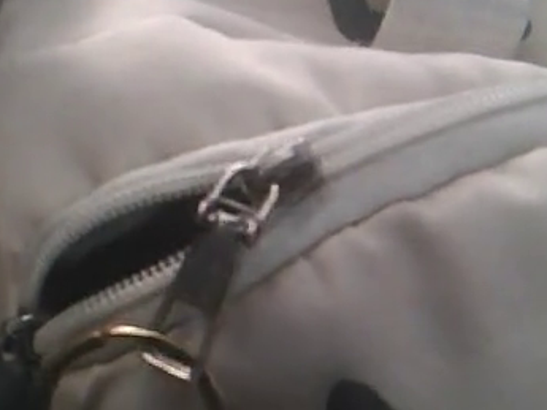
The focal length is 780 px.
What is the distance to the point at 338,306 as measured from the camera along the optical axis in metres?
0.12

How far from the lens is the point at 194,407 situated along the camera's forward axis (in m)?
0.11

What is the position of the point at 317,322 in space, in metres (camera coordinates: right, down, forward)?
(0.006, 0.017, 0.116)

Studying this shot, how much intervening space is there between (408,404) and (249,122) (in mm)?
51

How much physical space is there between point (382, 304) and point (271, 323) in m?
0.02

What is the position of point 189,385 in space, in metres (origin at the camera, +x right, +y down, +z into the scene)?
(-0.012, 0.027, 0.114)

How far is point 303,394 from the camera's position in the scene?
0.386 ft

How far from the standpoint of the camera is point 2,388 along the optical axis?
10.2cm

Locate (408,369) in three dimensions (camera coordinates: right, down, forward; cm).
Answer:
(1.9, 2.4, 11.7)

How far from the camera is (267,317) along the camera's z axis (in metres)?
0.12

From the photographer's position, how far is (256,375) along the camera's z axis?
117mm

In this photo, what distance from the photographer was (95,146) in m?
0.13

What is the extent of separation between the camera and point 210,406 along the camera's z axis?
11.4cm

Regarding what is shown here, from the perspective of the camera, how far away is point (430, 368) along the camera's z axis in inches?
4.60
